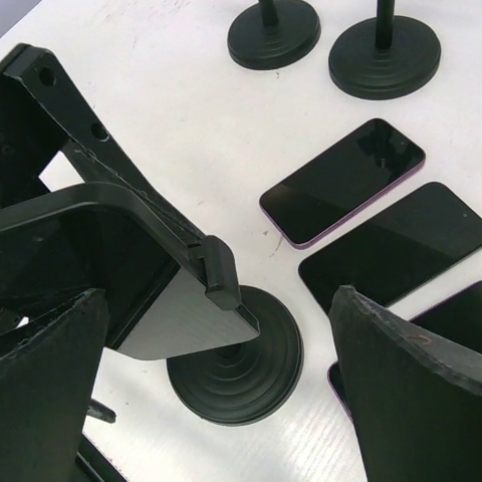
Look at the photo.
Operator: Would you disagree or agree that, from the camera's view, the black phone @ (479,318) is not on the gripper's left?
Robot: Agree.
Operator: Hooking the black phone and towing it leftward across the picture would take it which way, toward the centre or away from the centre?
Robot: Toward the centre.
